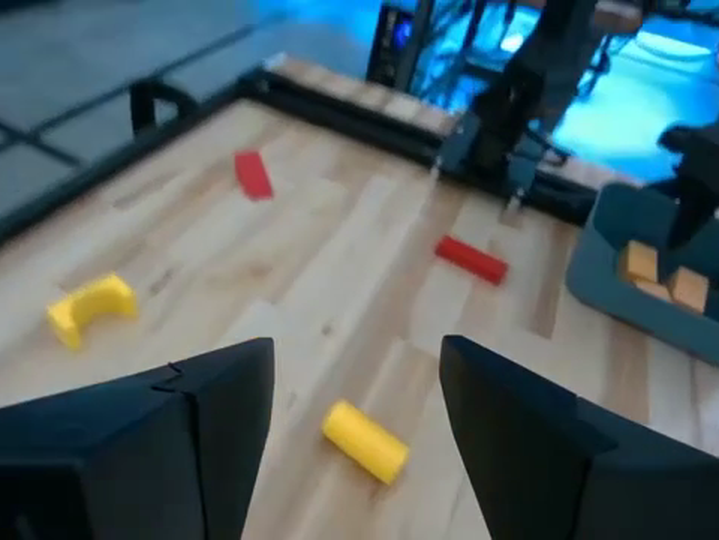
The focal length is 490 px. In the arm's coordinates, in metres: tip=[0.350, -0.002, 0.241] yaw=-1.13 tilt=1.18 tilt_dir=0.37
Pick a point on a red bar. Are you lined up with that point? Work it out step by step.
Red bar: pixel (462, 254)
Going straight down, the gripper lands: below the image
Gap right in the image ≈ 0.192 m
Gap up in the image ≈ 0.334 m
Image right, in the arm's axes = (cos(yaw), sin(yaw)) = (cos(-1.13), sin(-1.13)) = (0.427, -0.904)
Image up, in the arm's axes = (-sin(yaw), cos(yaw)) = (0.904, 0.427)
Move = gap right × image right + gap up × image up = 0.192 × (0.427, -0.904) + 0.334 × (0.904, 0.427) = (0.384, -0.031) m
Target = tip + move = (0.350, -0.002) + (0.384, -0.031) = (0.734, -0.033) m
Length of the move = √(0.384² + (-0.031)²) = 0.385 m
Lined up (within 0.02 m)? 0.385 ≥ 0.02, so no
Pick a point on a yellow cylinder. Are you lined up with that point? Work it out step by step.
Yellow cylinder: pixel (364, 441)
Going straight down, the gripper lands: below the image
Gap right in the image ≈ 0.065 m
Gap up in the image ≈ 0.104 m
Image right, in the arm's axes = (cos(yaw), sin(yaw)) = (cos(-1.13), sin(-1.13)) = (0.427, -0.904)
Image up, in the arm's axes = (-sin(yaw), cos(yaw)) = (0.904, 0.427)
Move = gap right × image right + gap up × image up = 0.065 × (0.427, -0.904) + 0.104 × (0.904, 0.427) = (0.122, -0.014) m
Target = tip + move = (0.350, -0.002) + (0.122, -0.014) = (0.472, -0.016) m
Length of the move = √(0.122² + (-0.014)²) = 0.123 m
Lined up (within 0.02 m)? 0.123 ≥ 0.02, so no
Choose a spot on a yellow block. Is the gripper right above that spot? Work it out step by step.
Yellow block: pixel (105, 297)
Going straight down, the gripper lands: below the image
Gap right in the image ≈ -0.147 m
Gap up in the image ≈ 0.219 m
Image right, in the arm's axes = (cos(yaw), sin(yaw)) = (cos(-1.13), sin(-1.13)) = (0.427, -0.904)
Image up, in the arm's axes = (-sin(yaw), cos(yaw)) = (0.904, 0.427)
Move = gap right × image right + gap up × image up = -0.147 × (0.427, -0.904) + 0.219 × (0.904, 0.427) = (0.135, 0.226) m
Target = tip + move = (0.350, -0.002) + (0.135, 0.226) = (0.485, 0.224) m
Length of the move = √(0.135² + 0.226²) = 0.263 m
Lined up (within 0.02 m)? 0.263 ≥ 0.02, so no
